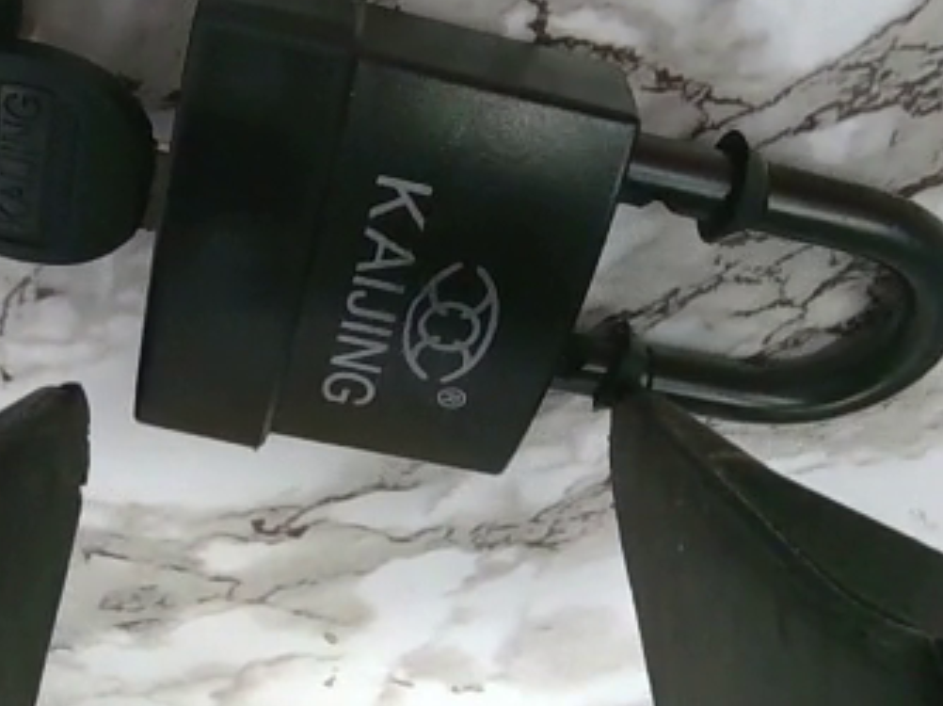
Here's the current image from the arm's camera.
remaining end effector advance to the black key at pixel <49, 182>?
0.014 meters from the fingertips.
What lateral offset do the fingertips have to make up to be aligned with the black lock at pixel <393, 196>?
Roughly 0.007 meters right.
Where along the depth axis is the black lock at pixel <393, 196>, counting from the camera?
I'd say 0.123 meters.
left shift needed to align gripper with the black key at pixel <49, 182>? True or false?
True.
